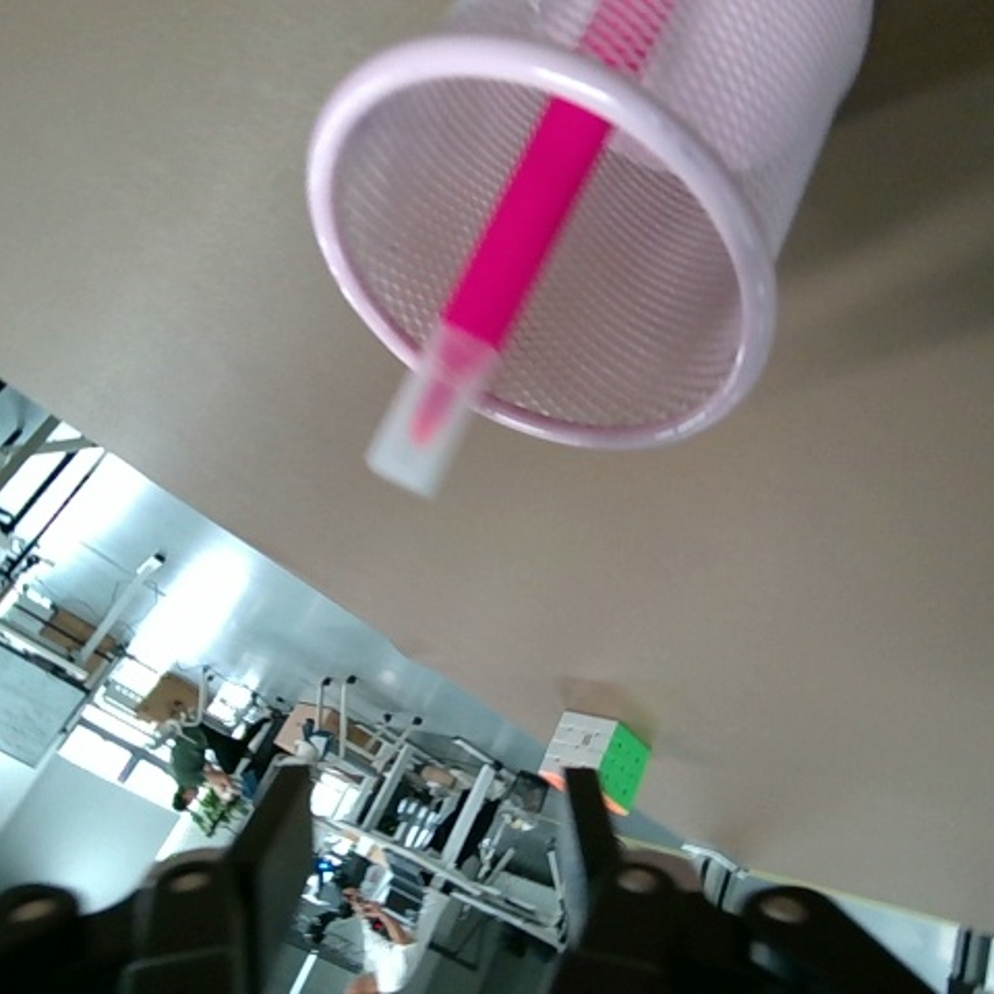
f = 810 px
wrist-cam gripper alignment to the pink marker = Left: 0.2 centimeters / up: 7.5 centimeters.
